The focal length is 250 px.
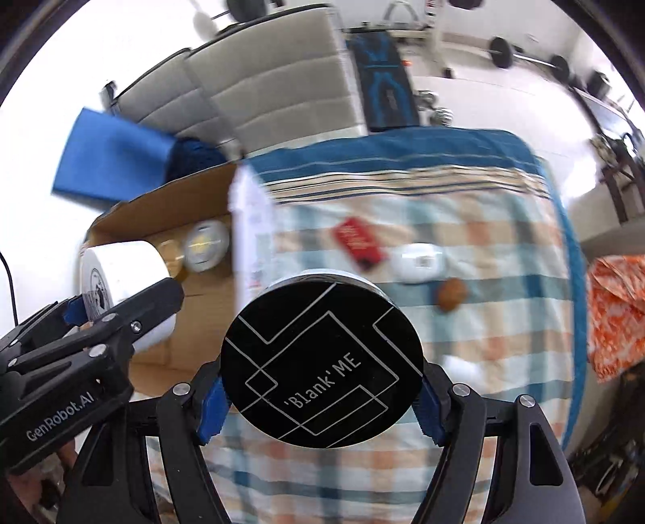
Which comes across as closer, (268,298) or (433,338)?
(268,298)

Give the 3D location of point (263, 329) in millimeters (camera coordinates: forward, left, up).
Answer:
(75, 18, -17)

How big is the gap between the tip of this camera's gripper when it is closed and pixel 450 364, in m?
0.213

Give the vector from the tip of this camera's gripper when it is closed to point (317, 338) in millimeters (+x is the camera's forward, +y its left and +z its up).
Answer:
(-55, 2, 17)

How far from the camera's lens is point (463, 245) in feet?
0.892

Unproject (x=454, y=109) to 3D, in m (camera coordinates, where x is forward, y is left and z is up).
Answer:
(1.045, -0.779, 0.953)

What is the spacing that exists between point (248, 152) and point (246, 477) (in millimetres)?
891

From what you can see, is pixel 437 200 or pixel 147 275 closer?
pixel 147 275

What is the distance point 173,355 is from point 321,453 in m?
0.275

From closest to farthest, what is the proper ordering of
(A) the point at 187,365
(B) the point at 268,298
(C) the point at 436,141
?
1. (B) the point at 268,298
2. (C) the point at 436,141
3. (A) the point at 187,365

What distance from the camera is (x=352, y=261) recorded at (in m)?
0.305

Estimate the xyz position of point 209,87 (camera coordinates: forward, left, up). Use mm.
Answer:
(477, 298, 499)

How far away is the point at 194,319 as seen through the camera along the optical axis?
13.44 inches

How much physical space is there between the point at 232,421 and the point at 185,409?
309mm

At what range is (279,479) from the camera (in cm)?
27.3

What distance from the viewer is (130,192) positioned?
2.019ft

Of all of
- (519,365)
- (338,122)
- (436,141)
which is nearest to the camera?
(519,365)

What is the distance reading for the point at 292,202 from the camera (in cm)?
33.2

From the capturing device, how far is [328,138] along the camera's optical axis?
27.22 inches

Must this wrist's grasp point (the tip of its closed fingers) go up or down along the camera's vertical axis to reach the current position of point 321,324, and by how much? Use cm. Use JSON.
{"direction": "up", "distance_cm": 2.1}

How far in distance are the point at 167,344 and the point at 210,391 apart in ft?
1.180

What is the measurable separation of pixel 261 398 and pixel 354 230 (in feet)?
0.836

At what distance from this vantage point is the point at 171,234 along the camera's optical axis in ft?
1.223

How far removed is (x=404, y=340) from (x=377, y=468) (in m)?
0.301

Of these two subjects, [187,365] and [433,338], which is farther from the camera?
[187,365]

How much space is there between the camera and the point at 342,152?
0.320 meters

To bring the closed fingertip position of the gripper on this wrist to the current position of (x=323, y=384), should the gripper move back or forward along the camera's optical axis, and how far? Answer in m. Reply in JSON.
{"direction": "back", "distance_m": 0.051}
